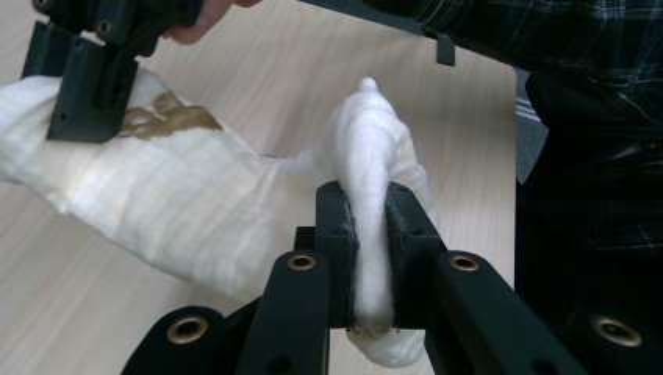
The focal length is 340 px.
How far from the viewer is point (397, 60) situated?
14.78 inches

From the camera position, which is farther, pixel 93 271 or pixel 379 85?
pixel 379 85

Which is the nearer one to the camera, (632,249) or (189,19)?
(189,19)

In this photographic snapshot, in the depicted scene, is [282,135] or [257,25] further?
[257,25]

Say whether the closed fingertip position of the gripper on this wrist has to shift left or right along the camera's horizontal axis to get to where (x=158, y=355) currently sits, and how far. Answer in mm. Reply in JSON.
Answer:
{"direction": "left", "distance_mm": 35}

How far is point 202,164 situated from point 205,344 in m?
0.104

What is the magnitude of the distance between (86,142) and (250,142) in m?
0.167

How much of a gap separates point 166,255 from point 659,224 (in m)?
0.390

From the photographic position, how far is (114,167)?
0.137m

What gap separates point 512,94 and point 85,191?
0.389 metres

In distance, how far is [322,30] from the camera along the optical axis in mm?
387

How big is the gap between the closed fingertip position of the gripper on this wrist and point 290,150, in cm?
19.5

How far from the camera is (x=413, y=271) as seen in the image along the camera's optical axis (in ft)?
0.252

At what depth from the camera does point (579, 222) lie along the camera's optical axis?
0.356m

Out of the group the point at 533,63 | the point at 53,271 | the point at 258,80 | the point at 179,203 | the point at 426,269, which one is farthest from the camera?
the point at 258,80

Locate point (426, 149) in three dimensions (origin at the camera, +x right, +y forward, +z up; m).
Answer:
(0.088, 0.316, 0.036)

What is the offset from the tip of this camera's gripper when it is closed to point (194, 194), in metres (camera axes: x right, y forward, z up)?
(-0.063, 0.018, 0.005)

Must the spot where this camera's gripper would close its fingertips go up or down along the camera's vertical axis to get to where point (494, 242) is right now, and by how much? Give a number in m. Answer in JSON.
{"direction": "down", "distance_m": 0.038}

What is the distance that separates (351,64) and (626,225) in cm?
31.1

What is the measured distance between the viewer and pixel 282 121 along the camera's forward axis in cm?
31.5

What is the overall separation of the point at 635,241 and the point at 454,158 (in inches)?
7.24

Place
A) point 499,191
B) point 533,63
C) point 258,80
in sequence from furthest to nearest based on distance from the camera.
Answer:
point 258,80
point 499,191
point 533,63

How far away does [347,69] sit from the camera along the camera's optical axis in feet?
1.178

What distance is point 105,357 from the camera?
0.206m

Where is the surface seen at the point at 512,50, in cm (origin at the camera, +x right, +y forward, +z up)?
(13.2, 24.7, 10.1)

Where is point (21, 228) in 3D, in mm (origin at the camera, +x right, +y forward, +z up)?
(-220, 239, -29)

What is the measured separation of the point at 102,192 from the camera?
0.133 metres
